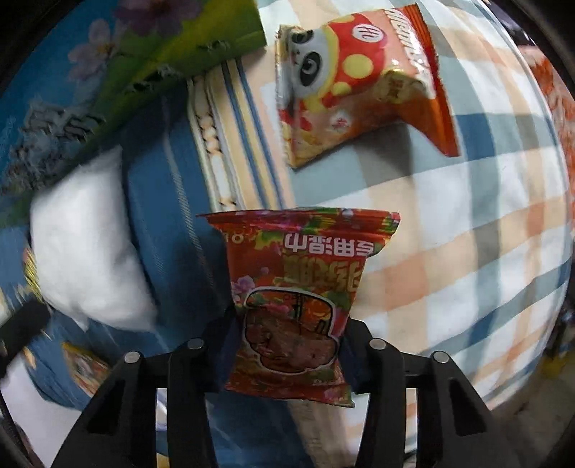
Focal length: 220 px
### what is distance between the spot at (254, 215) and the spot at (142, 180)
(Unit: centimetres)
10.0cm

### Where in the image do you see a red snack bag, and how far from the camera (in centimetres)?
(293, 306), 8.8cm

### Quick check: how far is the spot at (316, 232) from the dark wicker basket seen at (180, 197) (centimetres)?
I can't answer that: there isn't a dark wicker basket in the photo.

